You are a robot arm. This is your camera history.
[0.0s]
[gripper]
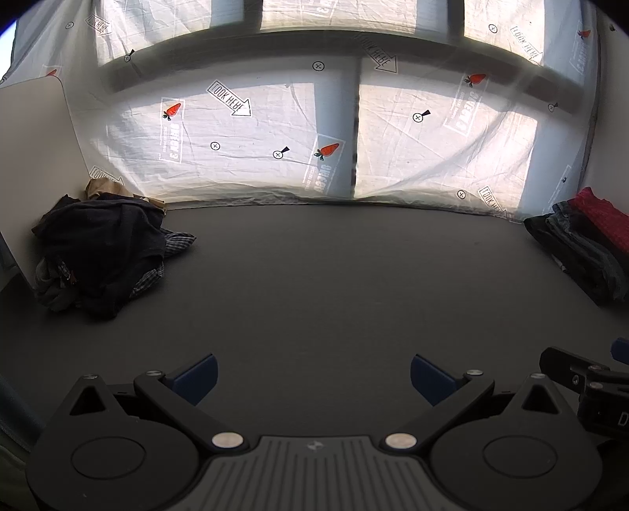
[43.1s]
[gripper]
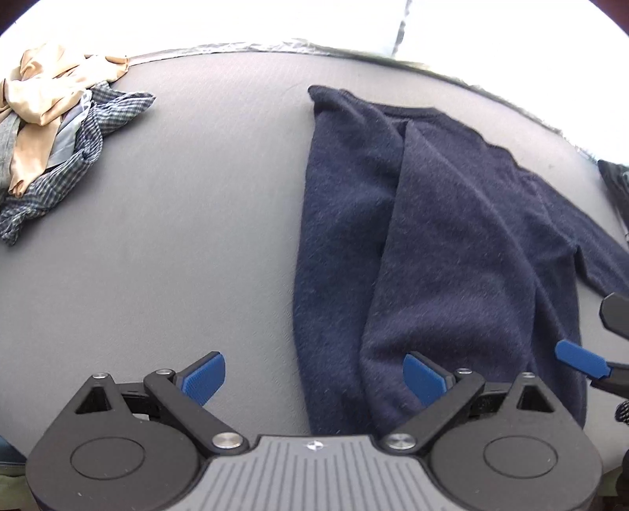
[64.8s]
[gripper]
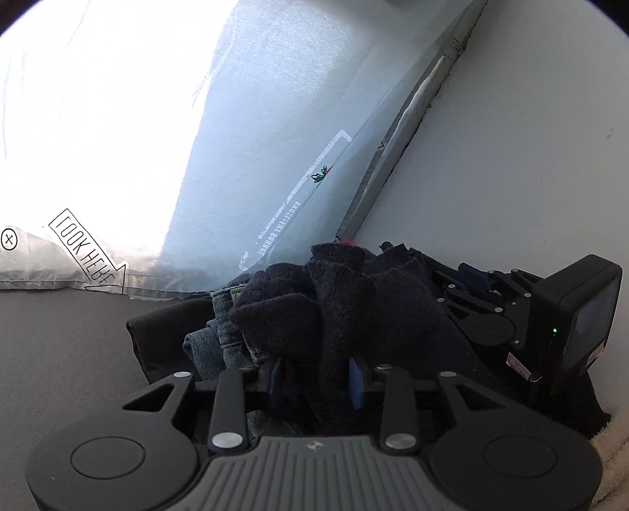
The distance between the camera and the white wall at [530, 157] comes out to 0.251 m.
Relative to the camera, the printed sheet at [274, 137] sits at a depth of 0.288 m.
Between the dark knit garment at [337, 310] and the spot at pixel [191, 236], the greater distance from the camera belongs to the spot at pixel [191, 236].
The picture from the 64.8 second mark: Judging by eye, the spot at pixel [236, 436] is 0.061 m from the camera.
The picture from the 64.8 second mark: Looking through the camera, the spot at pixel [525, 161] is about 0.258 m away.
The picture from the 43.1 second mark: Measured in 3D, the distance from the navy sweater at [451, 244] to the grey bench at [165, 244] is 0.268 m.
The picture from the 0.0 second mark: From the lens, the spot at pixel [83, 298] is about 0.489 m away.
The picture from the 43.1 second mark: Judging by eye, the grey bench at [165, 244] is 0.256 m from the camera.
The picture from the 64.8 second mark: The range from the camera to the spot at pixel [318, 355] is 0.136 m.
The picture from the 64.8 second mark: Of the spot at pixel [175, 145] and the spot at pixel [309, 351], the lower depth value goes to the spot at pixel [309, 351].
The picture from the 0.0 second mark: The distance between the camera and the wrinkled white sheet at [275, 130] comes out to 0.736 m.
